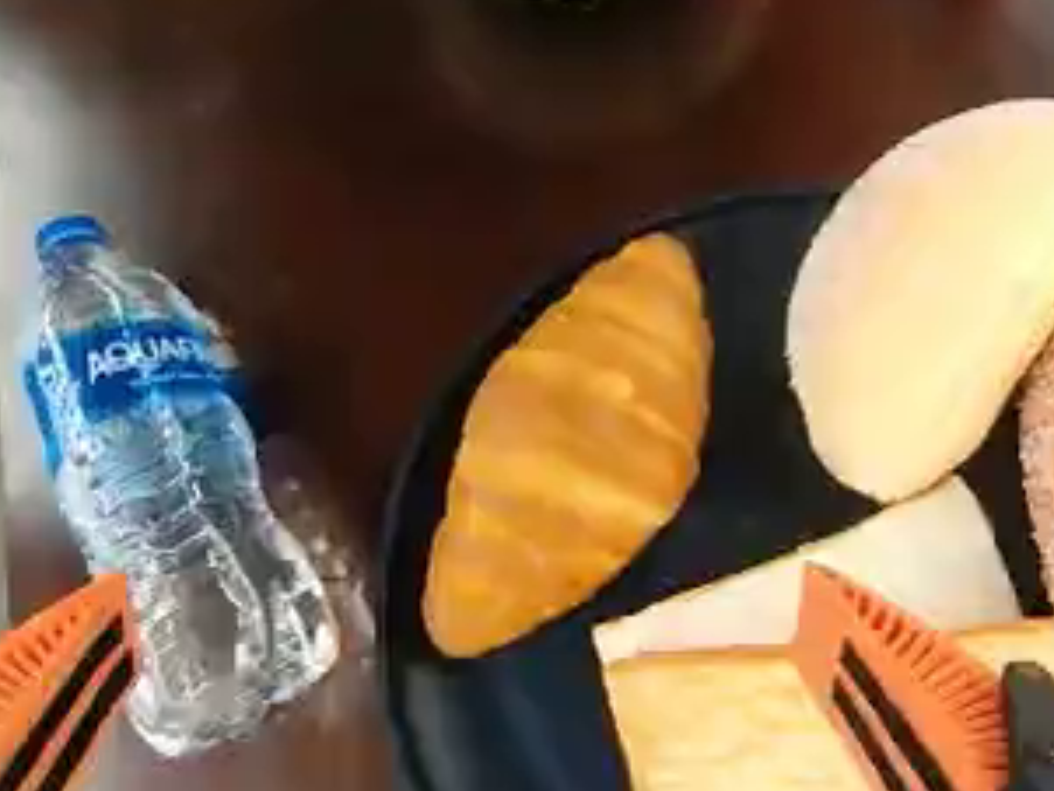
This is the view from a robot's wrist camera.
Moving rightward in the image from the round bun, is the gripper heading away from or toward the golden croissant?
away from
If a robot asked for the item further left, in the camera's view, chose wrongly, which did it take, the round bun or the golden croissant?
the round bun
